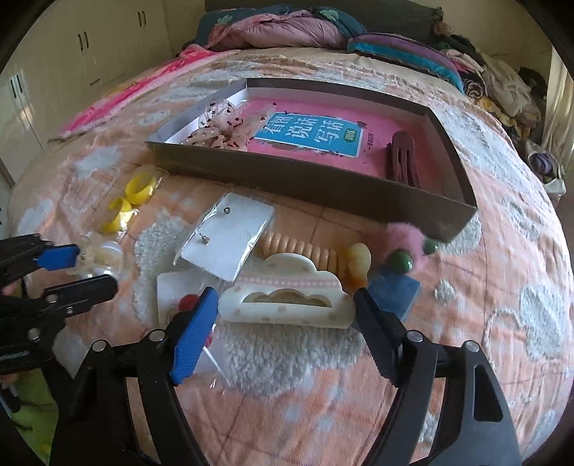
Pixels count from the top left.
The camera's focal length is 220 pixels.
the spot at x=238, y=137 distance from lens: 0.19 m
more distant: the spot at x=237, y=307 or the spot at x=217, y=123: the spot at x=217, y=123
the spot at x=235, y=51 depth estimate: 0.86 m
foreground pick, the spot at x=212, y=110 vs the spot at x=414, y=103: the spot at x=212, y=110
the spot at x=292, y=122 camera depth: 0.25 m
the spot at x=217, y=123 ↔ the spot at x=212, y=110 distance: 0.02 m
